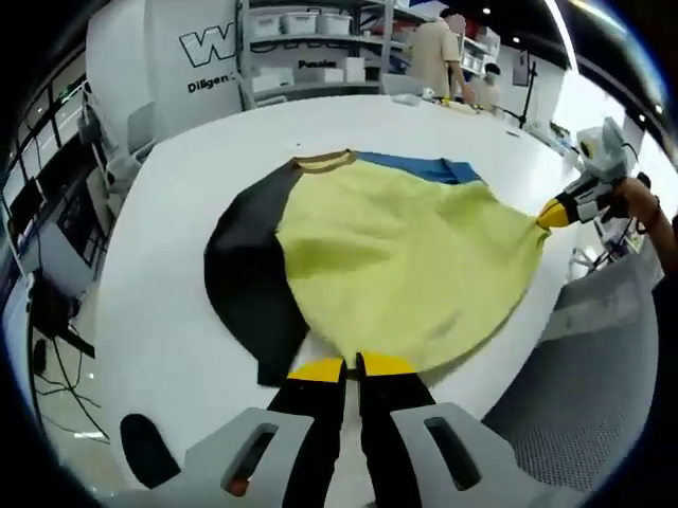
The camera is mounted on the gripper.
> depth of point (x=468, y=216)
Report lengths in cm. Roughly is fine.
28 centimetres from the camera.
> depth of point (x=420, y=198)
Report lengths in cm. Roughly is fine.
It's about 32 centimetres away.
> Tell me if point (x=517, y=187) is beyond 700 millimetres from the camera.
Nope
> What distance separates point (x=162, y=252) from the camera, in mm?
It's roughly 261 millimetres from the lens.
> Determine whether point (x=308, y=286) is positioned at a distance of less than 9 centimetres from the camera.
Nope
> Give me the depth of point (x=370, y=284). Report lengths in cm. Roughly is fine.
The camera is 22 centimetres from point (x=370, y=284).
